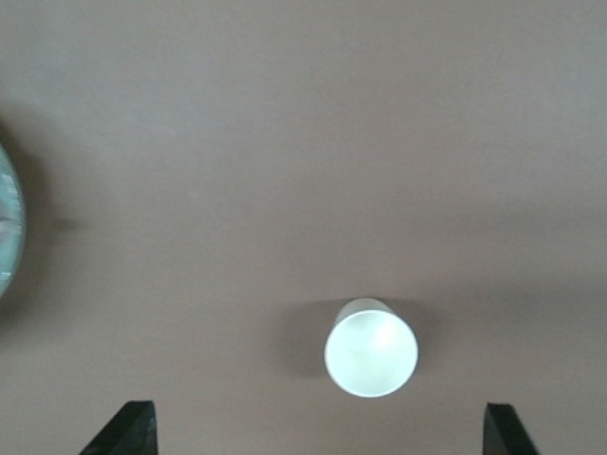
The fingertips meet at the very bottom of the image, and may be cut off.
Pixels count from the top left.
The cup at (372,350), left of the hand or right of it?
Right!
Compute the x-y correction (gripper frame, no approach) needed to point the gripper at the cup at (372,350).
It's 25 millimeters to the right and 72 millimeters down in the gripper's frame.
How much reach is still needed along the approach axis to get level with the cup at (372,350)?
300 millimeters from the fingertips.
